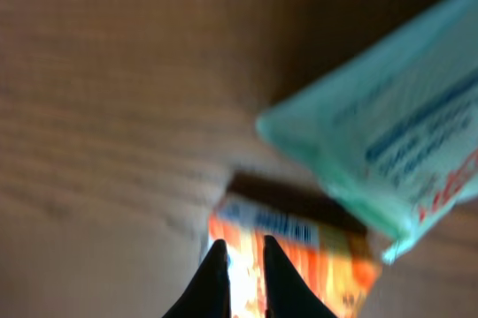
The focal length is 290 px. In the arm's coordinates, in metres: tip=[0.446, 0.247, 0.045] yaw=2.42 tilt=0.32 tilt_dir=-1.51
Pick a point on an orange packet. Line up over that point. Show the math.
Orange packet: at (312, 238)
Spot straight below the gripper: (255, 222)
Gap right in the picture ≈ 0.025 m
Gap up in the picture ≈ -0.002 m
Picture right, in the arm's axes = (cos(yaw), sin(yaw)) = (cos(2.42), sin(2.42)) = (-0.751, 0.661)
Picture up, in the arm's axes = (-sin(yaw), cos(yaw)) = (-0.661, -0.751)
Move = gap right × picture right + gap up × picture up = 0.025 × (-0.751, 0.661) + (-0.002) × (-0.661, -0.751) = (-0.017, 0.018) m
Target = tip + move = (0.446, 0.247) + (-0.017, 0.018) = (0.429, 0.265) m
Distance to move = √((-0.017)² + 0.018²) = 0.025 m
Lined up already (within 0.02 m)? 0.025 ≥ 0.02, so no
